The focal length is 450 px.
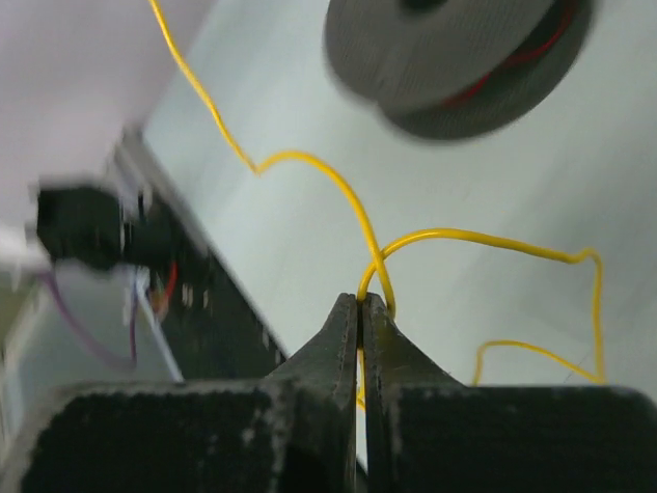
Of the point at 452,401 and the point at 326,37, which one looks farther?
the point at 326,37

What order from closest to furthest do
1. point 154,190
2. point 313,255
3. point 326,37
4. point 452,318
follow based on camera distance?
point 452,318 < point 326,37 < point 313,255 < point 154,190

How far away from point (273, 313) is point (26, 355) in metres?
0.627

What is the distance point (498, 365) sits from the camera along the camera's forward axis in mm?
286

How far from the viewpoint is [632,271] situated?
0.247m

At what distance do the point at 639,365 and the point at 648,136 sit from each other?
13.8 cm

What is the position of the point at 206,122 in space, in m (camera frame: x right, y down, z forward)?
(-0.162, -0.165, 0.610)

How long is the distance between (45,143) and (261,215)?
0.451 metres

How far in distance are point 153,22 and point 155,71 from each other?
2.86 inches

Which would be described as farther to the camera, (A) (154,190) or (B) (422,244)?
(A) (154,190)

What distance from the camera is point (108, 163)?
0.784m

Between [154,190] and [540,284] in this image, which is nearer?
[540,284]

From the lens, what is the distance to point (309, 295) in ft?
1.352

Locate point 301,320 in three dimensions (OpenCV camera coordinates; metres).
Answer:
(-0.024, 0.067, 0.411)

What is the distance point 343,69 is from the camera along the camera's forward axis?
35.6 centimetres

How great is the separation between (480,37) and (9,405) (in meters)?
0.945

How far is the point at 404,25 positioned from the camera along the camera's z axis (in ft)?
1.060

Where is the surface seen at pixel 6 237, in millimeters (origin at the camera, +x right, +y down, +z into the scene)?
(-305, -9, 447)

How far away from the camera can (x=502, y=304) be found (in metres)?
0.293

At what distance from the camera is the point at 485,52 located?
0.272 m

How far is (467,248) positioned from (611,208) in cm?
9.7

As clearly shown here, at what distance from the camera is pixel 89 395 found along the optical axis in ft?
0.117

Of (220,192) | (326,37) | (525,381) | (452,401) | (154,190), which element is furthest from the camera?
(154,190)
